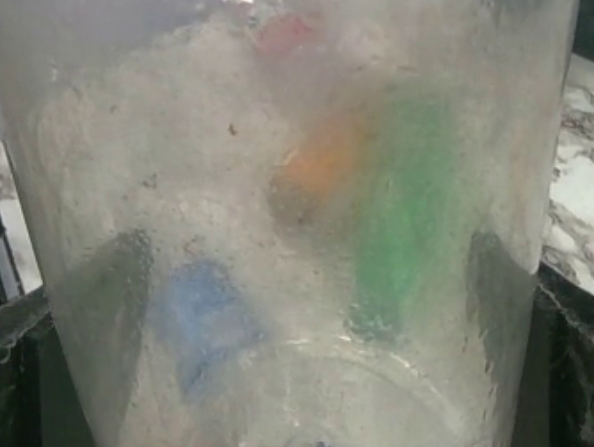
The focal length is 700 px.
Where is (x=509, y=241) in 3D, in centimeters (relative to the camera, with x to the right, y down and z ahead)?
(2.8, 0.2, 9.1)

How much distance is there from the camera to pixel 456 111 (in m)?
0.073

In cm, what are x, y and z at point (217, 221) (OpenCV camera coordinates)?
(-0.9, 0.0, 7.7)

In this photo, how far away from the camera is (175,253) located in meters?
0.081

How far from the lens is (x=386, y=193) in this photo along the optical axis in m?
0.076

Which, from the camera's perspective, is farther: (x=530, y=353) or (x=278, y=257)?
(x=530, y=353)

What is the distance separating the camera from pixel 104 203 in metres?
0.081

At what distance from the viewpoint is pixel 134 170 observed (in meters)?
0.076

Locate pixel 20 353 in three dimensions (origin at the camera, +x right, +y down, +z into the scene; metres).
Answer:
(-0.036, 0.017, 0.096)

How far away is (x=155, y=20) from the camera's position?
2.57 inches

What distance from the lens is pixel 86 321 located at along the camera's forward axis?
0.094m

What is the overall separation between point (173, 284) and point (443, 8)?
4.4 cm

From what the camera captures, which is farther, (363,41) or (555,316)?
(555,316)

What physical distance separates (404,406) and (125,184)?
0.153ft

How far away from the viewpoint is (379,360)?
8.9cm

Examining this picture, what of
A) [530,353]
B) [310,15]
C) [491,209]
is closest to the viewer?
[310,15]

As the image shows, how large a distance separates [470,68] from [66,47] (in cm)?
4.1

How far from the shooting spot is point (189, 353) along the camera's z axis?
89 mm

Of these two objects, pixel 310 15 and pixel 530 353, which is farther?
pixel 530 353

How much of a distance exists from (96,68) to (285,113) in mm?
19

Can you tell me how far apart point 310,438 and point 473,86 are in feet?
0.165

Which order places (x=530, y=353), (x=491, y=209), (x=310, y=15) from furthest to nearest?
(x=530, y=353) → (x=491, y=209) → (x=310, y=15)

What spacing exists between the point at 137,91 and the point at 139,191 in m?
0.012
